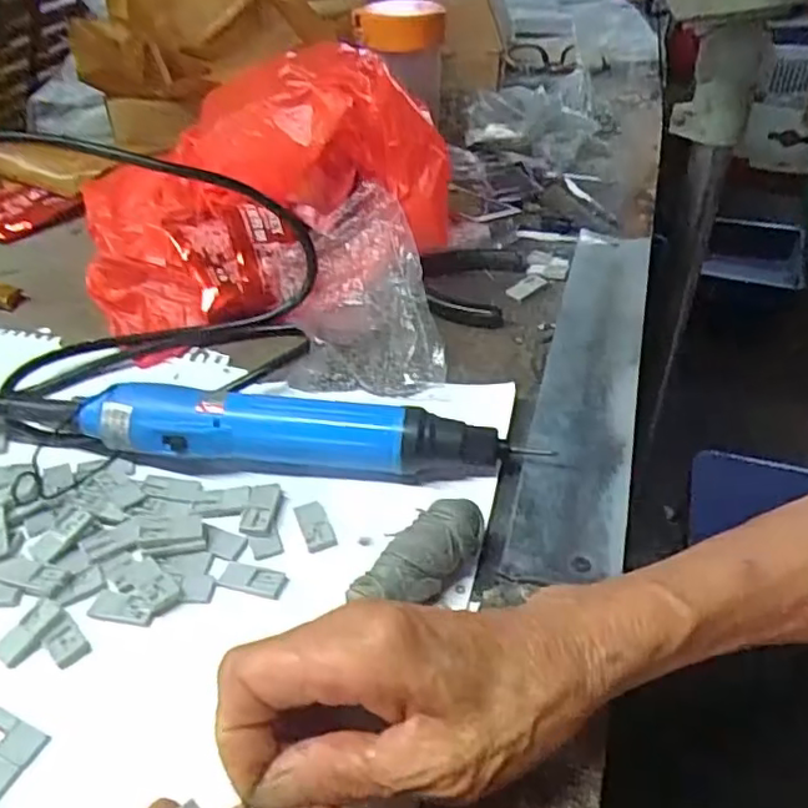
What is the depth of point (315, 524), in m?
0.343
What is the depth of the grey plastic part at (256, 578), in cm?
32.3
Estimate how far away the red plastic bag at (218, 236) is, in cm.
50.8
